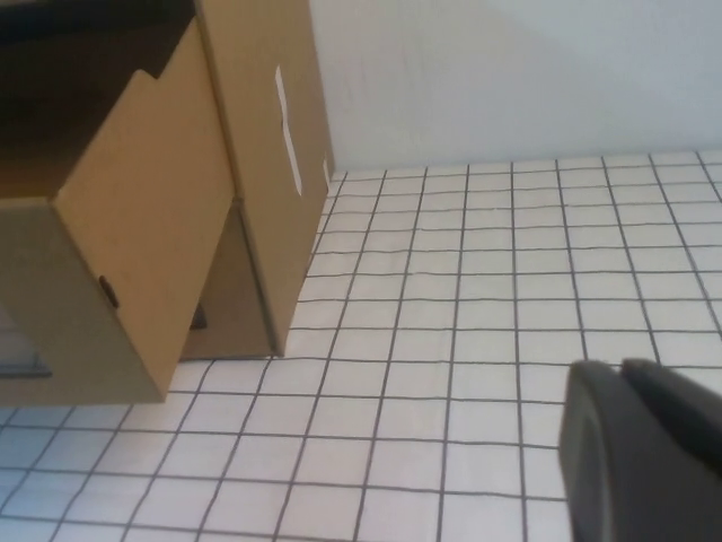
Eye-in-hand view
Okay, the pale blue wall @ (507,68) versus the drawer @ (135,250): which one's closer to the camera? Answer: Closer: the drawer
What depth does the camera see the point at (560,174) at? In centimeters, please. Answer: It's 72.6 centimetres away.
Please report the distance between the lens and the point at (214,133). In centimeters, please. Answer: 40.9 centimetres.
